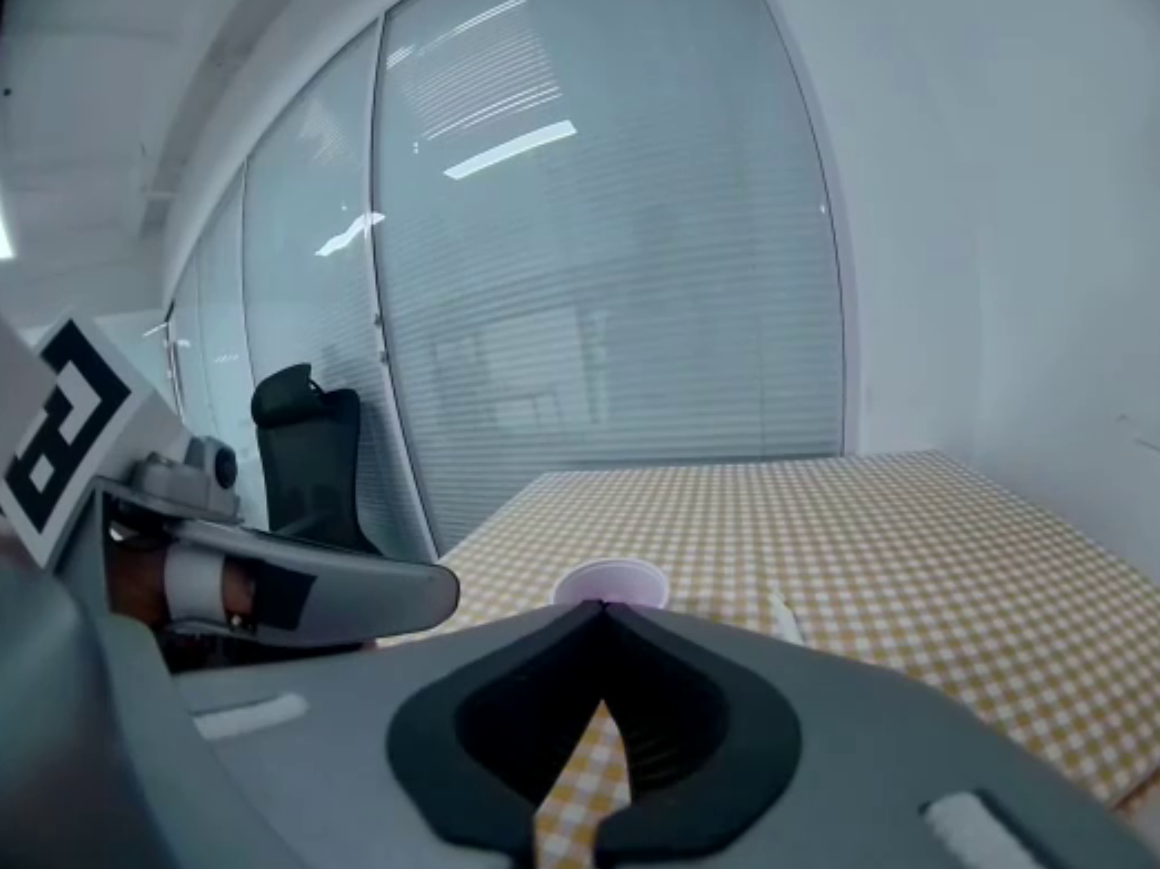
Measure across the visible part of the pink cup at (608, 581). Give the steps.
Actual size ≈ 7.1 cm
Edge pixels: (561, 579), (668, 584)
Size in the image = sqrt((668 - 561)^2 + (584 - 579)^2) = 107 px
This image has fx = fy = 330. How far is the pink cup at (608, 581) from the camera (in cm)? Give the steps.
Distance from the camera = focal length * actual size / size in the image = 330 * 7.1 / 107 = 21.9 cm
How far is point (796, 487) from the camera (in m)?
0.463
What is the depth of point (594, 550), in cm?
38.3
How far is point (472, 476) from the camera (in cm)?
83.2
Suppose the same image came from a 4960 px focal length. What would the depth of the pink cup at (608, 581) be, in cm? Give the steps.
Distance from the camera = focal length * actual size / size in the image = 4960 * 7.1 / 107 = 329.1 cm
